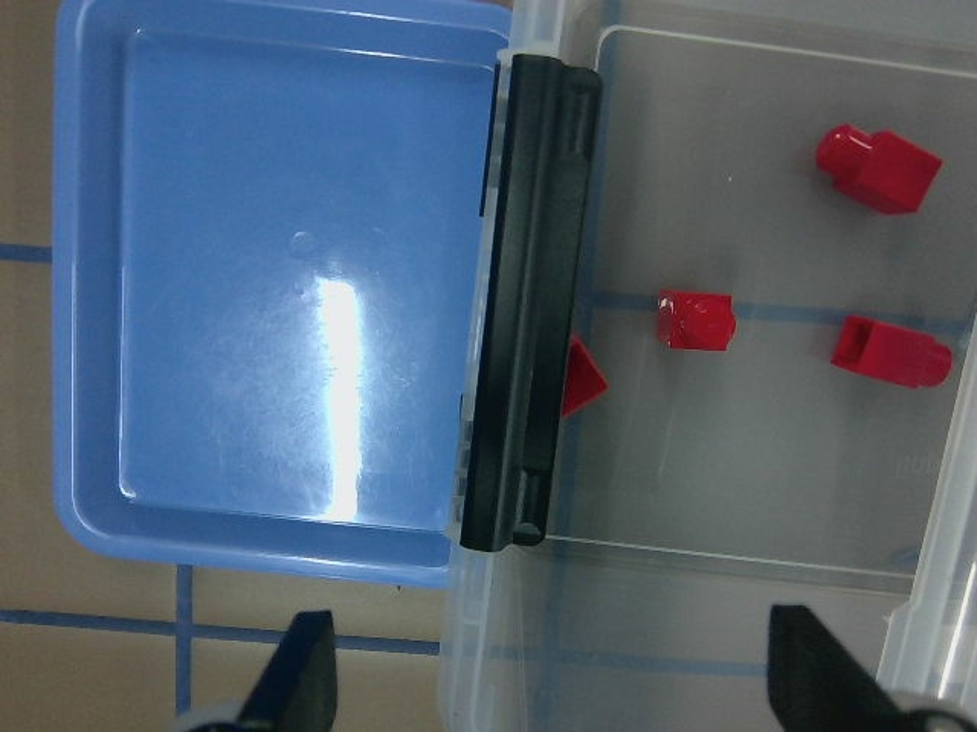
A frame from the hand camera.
Q: Find the depth of the knob-topped red block. (Unit: inches) Reply in plain English.
A: Somewhere near 14.7 in.
Q: Need the vertical delta between the gripper's pointing axis and the knob-topped red block in gripper coordinates. (Unit: inches) Reply in plain English.
A: Approximately 2.3 in up.
Q: What lateral offset separates the knob-topped red block from the gripper's fingertips? (Unit: inches) Reply in plain English.
A: My estimate is 3.6 in right.
